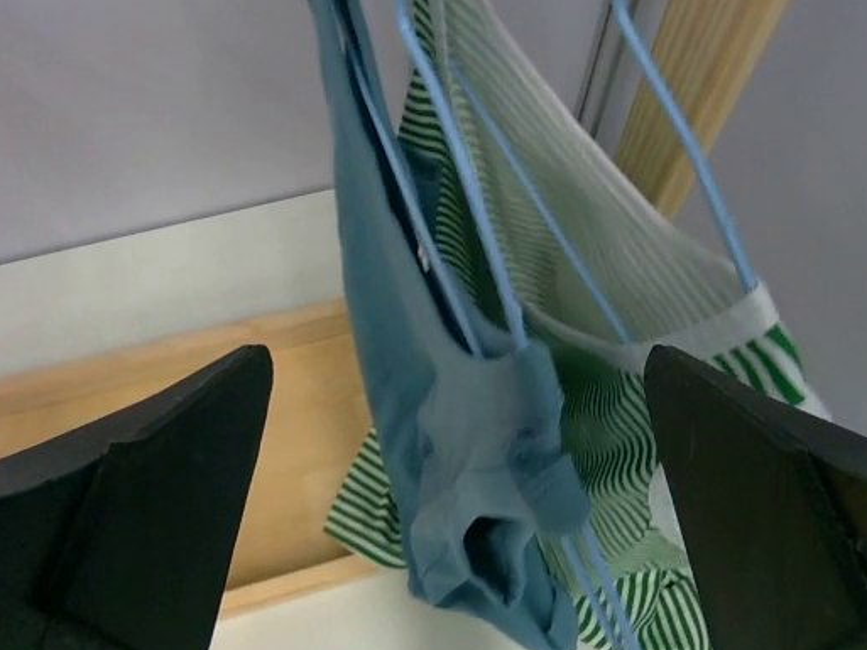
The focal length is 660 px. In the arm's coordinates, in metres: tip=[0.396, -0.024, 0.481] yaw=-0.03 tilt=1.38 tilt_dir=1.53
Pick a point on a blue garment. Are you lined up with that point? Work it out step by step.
Blue garment: pixel (484, 478)
Going straight down, the gripper lands at: (452, 506)
Gap right in the image ≈ 0.013 m
Gap up in the image ≈ -0.001 m
Image right, in the arm's axes = (cos(yaw), sin(yaw)) = (cos(-0.03), sin(-0.03)) = (1.000, -0.030)
Image up, in the arm's axes = (-sin(yaw), cos(yaw)) = (0.030, 1.000)
Move = gap right × image right + gap up × image up = 0.013 × (1.000, -0.030) + (-0.001) × (0.030, 1.000) = (0.013, -0.001) m
Target = tip + move = (0.396, -0.024) + (0.013, -0.001) = (0.409, -0.025) m
Length of the move = √(0.013² + (-0.001)²) = 0.013 m
Lined up (within 0.02 m)? 0.013 < 0.02, so yes
